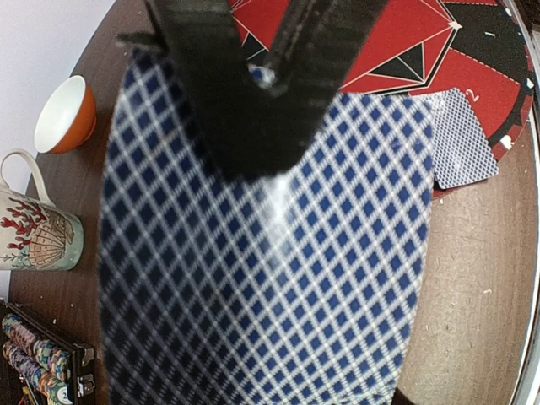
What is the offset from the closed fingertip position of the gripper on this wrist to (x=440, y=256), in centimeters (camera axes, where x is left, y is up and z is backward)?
(-12.8, 1.6, -10.6)

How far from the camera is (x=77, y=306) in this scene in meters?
0.278

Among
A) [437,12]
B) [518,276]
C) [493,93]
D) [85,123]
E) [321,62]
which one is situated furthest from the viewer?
[85,123]

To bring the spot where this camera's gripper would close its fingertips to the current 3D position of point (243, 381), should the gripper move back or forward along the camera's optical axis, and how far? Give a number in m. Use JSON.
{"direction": "back", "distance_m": 0.049}

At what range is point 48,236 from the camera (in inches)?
9.34

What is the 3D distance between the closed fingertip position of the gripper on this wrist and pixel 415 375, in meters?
0.163

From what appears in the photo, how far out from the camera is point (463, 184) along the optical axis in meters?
0.203

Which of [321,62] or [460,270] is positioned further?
[460,270]

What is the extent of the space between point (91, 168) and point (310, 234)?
37.3 cm

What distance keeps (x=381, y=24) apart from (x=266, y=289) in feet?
1.075

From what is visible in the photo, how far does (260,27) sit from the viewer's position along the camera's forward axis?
0.293 meters

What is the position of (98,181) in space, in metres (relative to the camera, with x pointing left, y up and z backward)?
(0.225, 0.036, -0.306)

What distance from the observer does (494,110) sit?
0.679 ft

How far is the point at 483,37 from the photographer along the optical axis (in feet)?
0.731

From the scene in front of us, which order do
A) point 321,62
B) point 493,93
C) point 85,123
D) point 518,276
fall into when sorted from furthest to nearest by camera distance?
point 85,123 → point 493,93 → point 518,276 → point 321,62

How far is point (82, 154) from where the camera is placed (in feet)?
1.077

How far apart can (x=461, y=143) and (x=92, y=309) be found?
0.418 m

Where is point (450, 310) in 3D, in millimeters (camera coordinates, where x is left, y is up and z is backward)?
(-137, -80, -188)

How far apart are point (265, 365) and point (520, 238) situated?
0.827 ft

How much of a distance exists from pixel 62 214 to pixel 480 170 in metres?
0.436

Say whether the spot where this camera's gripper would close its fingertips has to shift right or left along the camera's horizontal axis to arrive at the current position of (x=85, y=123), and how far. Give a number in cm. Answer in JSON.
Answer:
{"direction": "left", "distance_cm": 24.7}

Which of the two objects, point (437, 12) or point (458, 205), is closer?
point (458, 205)

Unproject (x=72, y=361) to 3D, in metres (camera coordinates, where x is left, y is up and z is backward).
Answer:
(0.229, -0.167, -0.227)

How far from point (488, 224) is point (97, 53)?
24.28 inches

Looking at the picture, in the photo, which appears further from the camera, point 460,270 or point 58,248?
point 58,248

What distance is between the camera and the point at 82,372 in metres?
0.232

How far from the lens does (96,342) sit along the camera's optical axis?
0.261 meters
